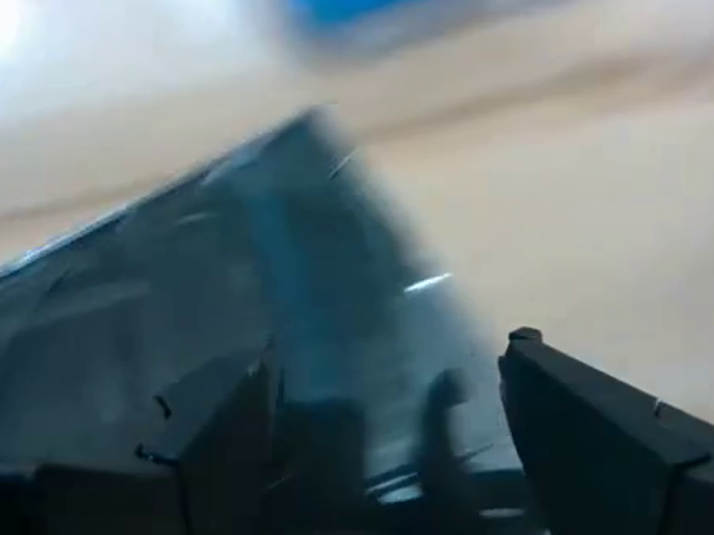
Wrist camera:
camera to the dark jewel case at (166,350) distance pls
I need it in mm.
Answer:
141
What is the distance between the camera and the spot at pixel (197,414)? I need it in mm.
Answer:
68
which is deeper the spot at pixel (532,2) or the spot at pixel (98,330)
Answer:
spot at pixel (532,2)
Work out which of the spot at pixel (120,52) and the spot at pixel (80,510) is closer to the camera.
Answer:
spot at pixel (80,510)
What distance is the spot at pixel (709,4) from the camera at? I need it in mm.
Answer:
209
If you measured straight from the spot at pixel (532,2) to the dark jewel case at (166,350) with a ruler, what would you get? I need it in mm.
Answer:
176
